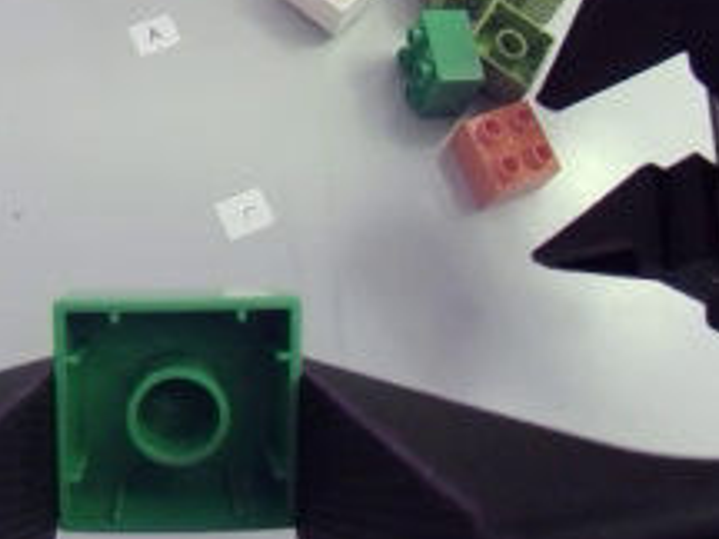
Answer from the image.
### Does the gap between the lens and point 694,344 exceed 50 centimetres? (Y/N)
N

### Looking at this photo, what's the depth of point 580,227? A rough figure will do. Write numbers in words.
twenty-three centimetres

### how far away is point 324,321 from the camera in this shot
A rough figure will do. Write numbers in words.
twenty-seven centimetres

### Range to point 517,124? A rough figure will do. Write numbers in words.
twenty-nine centimetres

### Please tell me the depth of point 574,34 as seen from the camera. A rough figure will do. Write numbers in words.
twenty-seven centimetres

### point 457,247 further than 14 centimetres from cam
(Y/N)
Y

